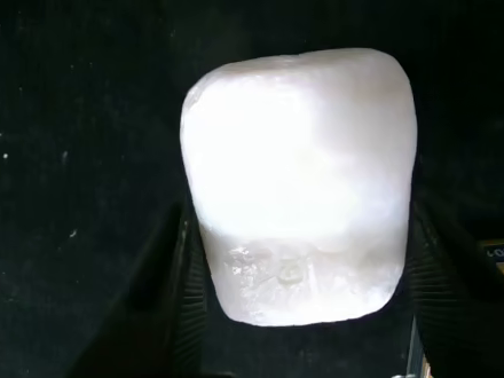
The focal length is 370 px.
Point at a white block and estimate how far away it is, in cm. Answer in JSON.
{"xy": [297, 133], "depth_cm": 9.3}
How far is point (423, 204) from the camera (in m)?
0.11
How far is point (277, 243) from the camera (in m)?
0.11
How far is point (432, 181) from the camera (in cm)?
11.8
